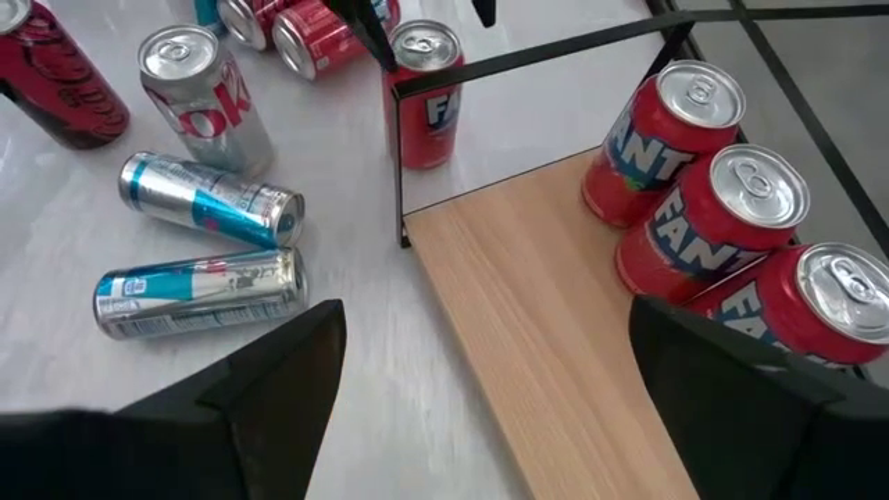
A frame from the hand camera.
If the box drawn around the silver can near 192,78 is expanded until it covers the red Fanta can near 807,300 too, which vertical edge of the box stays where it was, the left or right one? Left.
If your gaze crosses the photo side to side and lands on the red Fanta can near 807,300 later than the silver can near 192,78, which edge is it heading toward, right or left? Right.
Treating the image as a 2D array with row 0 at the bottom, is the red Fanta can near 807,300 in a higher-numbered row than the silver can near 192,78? No.
